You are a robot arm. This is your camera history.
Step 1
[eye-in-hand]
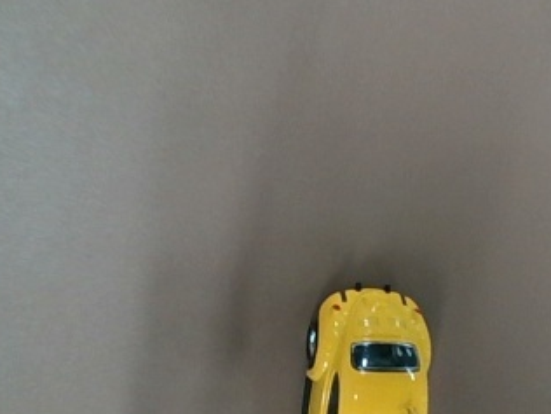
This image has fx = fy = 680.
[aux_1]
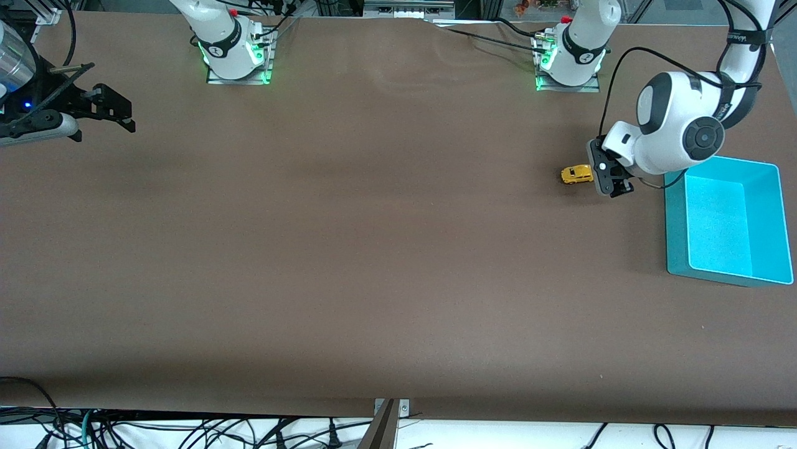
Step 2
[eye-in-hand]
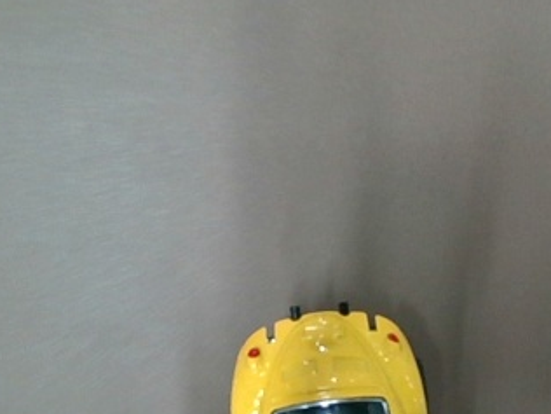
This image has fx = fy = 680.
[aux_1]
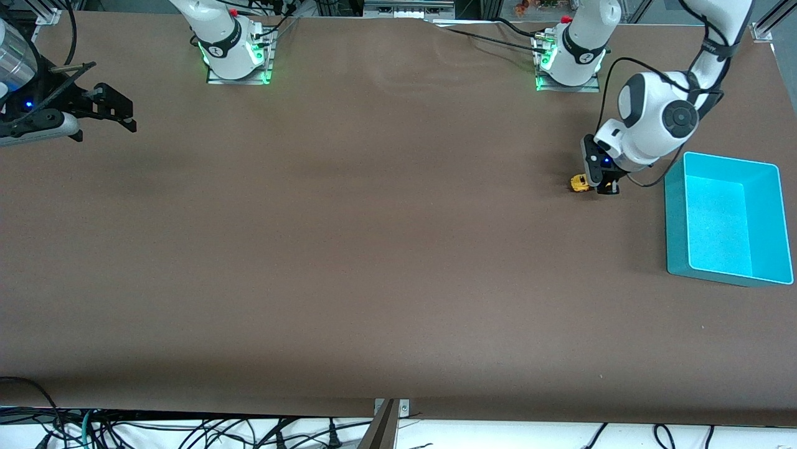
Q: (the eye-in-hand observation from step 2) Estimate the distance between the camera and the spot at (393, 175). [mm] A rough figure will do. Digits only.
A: 197
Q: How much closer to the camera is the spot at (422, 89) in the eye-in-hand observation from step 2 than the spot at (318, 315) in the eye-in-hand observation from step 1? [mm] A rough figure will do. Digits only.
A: 54
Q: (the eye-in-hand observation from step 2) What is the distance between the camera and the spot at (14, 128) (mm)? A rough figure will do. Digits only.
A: 199
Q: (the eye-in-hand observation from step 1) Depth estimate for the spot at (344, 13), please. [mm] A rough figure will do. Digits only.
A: 257
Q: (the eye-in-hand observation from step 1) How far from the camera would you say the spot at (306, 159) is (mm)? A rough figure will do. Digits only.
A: 258
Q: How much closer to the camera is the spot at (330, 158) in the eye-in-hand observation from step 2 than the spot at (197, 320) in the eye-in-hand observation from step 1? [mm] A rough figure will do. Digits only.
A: 57
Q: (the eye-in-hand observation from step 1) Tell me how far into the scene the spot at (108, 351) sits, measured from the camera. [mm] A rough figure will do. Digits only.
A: 250
